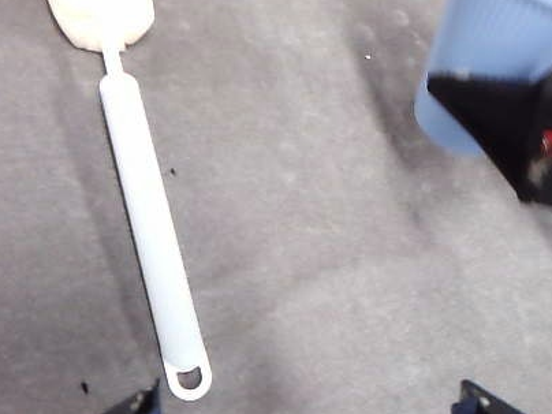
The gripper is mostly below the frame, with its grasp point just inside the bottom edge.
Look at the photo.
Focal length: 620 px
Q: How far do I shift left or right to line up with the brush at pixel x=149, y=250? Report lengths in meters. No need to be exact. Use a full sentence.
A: To line the gripper up with the brush at pixel x=149, y=250, it needs to move 0.07 m to the left.
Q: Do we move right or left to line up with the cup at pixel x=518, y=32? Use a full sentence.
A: From the hand's current position, the cup at pixel x=518, y=32 is to the right.
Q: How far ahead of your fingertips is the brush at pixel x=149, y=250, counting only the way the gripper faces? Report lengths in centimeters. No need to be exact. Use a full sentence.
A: The approach depth from the fingertips to the brush at pixel x=149, y=250 is about 15 cm.
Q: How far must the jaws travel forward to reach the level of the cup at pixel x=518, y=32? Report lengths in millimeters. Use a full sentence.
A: Only counting the approach direction, the cup at pixel x=518, y=32 is forward of the fingertip plane by 177 mm.
